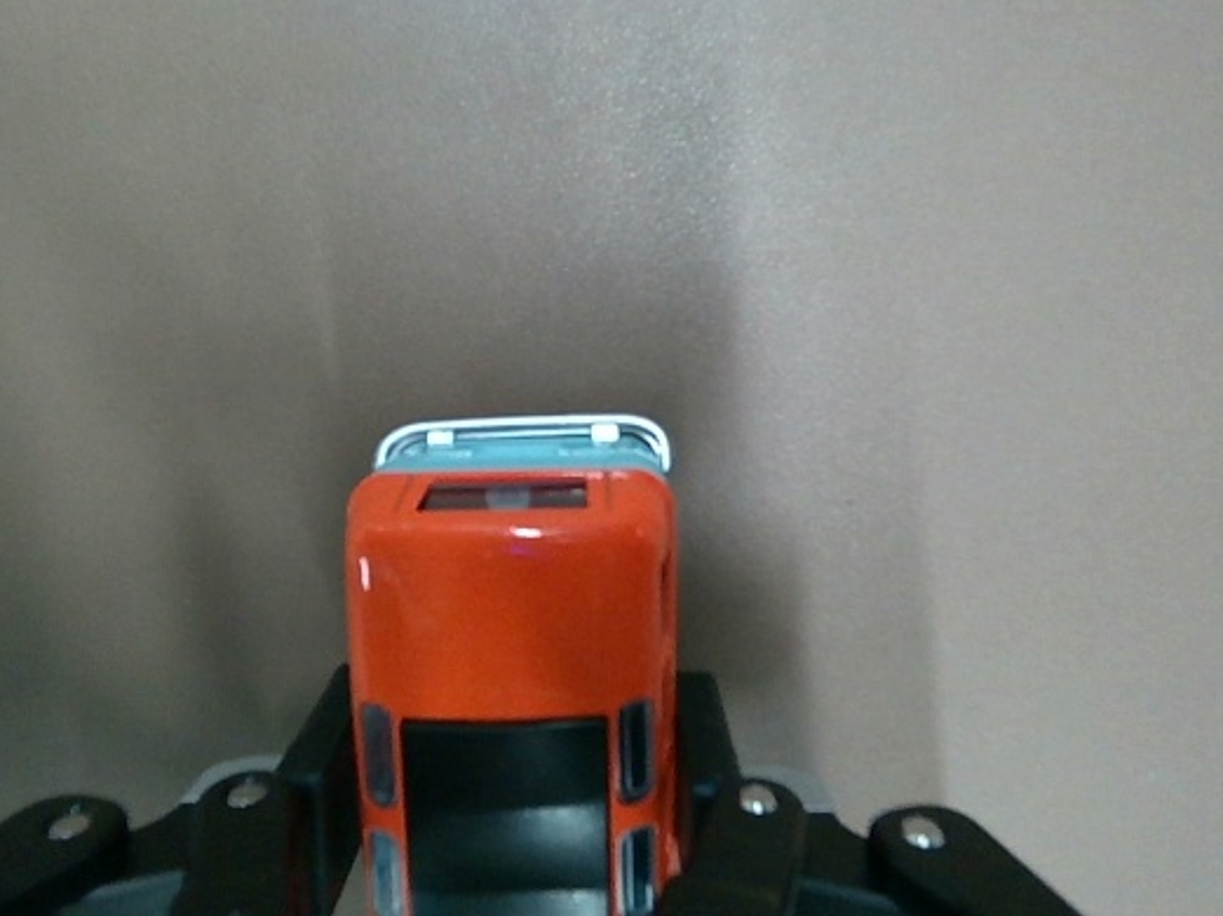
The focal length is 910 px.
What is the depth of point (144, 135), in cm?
16.1
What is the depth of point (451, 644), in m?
0.116
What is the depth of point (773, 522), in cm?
17.4
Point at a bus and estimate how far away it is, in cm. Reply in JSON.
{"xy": [510, 541], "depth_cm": 11.5}
